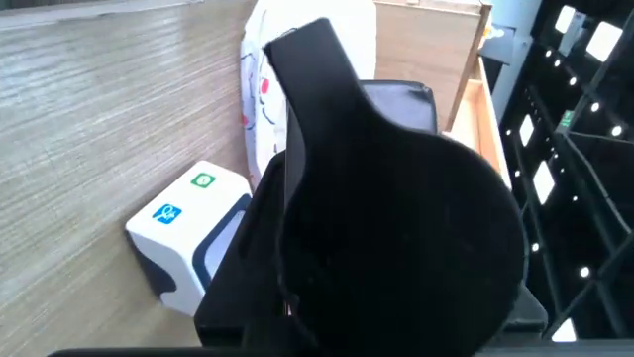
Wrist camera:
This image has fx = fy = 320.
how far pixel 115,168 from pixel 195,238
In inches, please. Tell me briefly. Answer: A straight line from pixel 115,168 to pixel 195,238 would be 2.9 in long.
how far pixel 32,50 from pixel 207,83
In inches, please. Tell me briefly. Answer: A straight line from pixel 32,50 to pixel 207,83 would be 5.4 in long.
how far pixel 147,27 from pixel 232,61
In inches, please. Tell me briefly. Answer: A straight line from pixel 147,27 to pixel 232,61 would be 4.2 in long.
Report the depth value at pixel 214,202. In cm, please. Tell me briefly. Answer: The estimated depth of pixel 214,202 from the camera is 26.7 cm.
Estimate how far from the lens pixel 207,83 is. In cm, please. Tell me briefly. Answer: The distance from the camera to pixel 207,83 is 28.6 cm.
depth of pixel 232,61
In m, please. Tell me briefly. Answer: In this image, the depth of pixel 232,61 is roughly 0.312 m.
